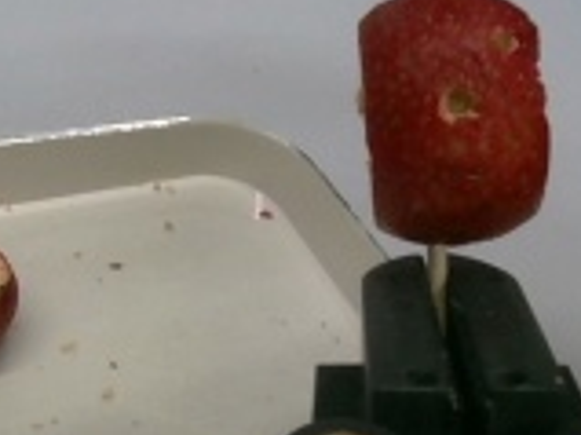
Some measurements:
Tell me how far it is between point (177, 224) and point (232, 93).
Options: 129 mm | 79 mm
79 mm
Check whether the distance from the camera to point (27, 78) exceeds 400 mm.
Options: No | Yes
No
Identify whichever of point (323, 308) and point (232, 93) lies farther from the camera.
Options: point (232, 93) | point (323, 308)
point (232, 93)
